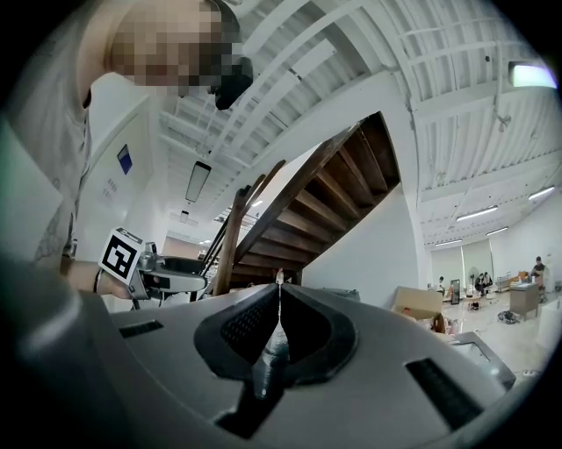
I'd like the distance from the camera to the spot at <317, 263>. 7.0 ft.
Compare the spot at <366, 195> with the spot at <223, 200>: which one is closer to the camera? The spot at <366, 195>.
Hey, which is nearer the camera, the spot at <345, 195> or the spot at <303, 112>? The spot at <303, 112>.
Depth ordering question: the spot at <363, 228> in front of the spot at <230, 199> relative to the camera? Return a boolean. True
So how far is the spot at <230, 199> from the spot at <223, 200>? 0.7 ft.
how far apart the spot at <345, 195> and the spot at <366, 195> 1.1 ft.
